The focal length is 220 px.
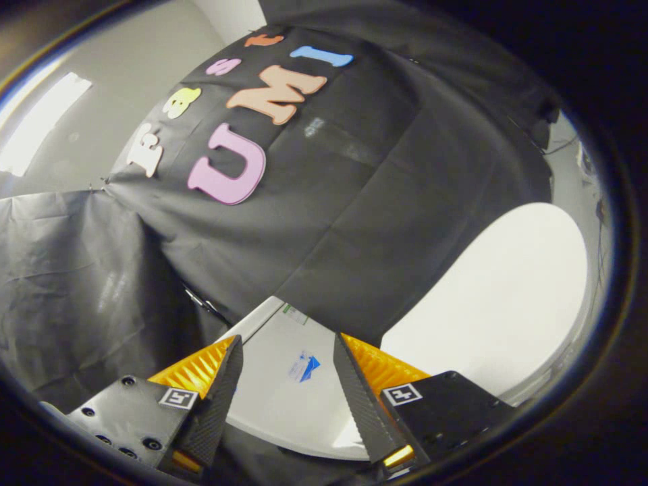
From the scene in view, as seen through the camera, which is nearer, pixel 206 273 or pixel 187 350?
pixel 187 350

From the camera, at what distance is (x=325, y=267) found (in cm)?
67.3

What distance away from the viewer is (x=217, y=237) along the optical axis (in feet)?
2.374

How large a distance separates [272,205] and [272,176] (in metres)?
0.111

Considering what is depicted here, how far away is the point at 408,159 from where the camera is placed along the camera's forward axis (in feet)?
2.073

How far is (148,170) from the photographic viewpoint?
709 millimetres

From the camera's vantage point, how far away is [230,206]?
709mm

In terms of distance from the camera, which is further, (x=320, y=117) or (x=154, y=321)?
(x=320, y=117)

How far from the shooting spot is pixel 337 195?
2.163 ft

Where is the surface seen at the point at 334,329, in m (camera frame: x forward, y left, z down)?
(0.681, -0.043, 0.327)

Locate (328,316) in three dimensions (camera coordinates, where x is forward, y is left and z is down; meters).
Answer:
(0.681, -0.020, 0.273)

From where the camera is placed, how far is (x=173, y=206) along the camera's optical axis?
2.403 feet

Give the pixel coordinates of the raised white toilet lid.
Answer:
[501,297]

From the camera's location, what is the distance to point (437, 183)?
0.629 m

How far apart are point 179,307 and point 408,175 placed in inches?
34.75

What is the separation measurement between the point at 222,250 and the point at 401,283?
2.022 ft

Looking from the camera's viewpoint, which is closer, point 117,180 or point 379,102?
point 379,102

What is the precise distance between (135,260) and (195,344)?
1.317ft
